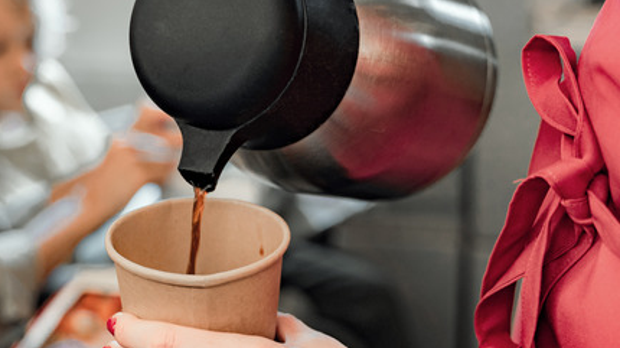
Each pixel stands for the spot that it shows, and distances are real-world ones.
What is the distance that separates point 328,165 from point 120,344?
0.21 m

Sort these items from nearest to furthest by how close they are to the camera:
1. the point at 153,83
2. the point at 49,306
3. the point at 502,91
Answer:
1. the point at 153,83
2. the point at 49,306
3. the point at 502,91

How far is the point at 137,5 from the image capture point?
0.51 meters

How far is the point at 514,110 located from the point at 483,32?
3.38ft

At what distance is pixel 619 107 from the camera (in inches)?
21.3

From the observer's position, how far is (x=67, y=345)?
1136mm

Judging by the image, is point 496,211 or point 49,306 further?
point 496,211

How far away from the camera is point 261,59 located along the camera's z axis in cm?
49

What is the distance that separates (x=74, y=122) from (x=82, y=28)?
0.30 meters

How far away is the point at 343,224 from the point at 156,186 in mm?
434

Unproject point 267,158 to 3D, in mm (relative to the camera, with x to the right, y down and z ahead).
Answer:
(-32, -12, 636)

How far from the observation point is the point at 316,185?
0.66 m

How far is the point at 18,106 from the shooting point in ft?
6.55

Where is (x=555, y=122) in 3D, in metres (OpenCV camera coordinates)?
(0.17, -0.04, 0.60)

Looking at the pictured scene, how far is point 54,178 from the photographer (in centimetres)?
216

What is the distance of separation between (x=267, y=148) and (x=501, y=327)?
0.23 m

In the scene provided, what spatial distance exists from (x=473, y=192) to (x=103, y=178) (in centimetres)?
77

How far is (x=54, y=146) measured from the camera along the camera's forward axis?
223cm

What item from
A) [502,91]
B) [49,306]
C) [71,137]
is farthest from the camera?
[71,137]

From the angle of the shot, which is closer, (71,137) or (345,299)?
(345,299)

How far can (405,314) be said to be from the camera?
6.38 feet

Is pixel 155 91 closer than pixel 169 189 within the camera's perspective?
Yes

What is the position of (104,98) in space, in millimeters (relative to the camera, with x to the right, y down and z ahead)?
(-637, -233, 2554)
